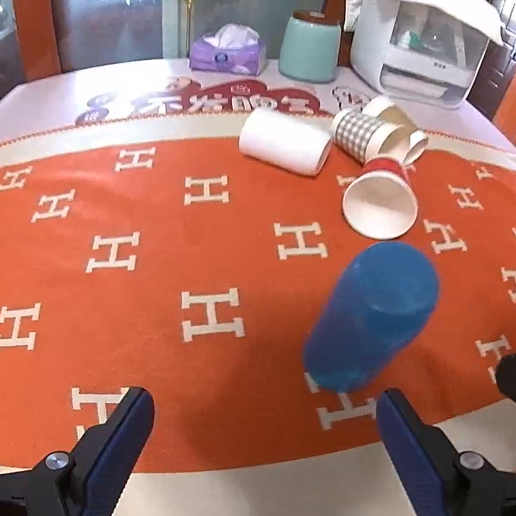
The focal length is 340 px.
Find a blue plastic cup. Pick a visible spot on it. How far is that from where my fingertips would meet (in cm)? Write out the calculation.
Where the fingertips would meet: at (266, 386), depth: about 13.1 cm
Blue plastic cup: at (368, 316), depth: about 17.2 cm
Ahead = object depth - fingertip depth = 17.2 - 13.1 = 4.1 cm
Right of the fingertips: about 5.3 cm
Down from the fingertips: about -2.5 cm
Distance = sqrt(ahead^2 + right^2 + down^2) = sqrt(4.1^2 + 5.3^2 + (-2.5)^2) = 7.2 cm
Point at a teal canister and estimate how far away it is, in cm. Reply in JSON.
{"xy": [310, 49], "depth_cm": 49.9}
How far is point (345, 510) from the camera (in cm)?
19.7
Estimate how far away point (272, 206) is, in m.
0.343
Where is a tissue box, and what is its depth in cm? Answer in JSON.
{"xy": [227, 52], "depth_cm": 51.0}
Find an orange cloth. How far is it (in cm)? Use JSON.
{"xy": [164, 258], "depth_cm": 29.2}
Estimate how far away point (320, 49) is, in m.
0.499
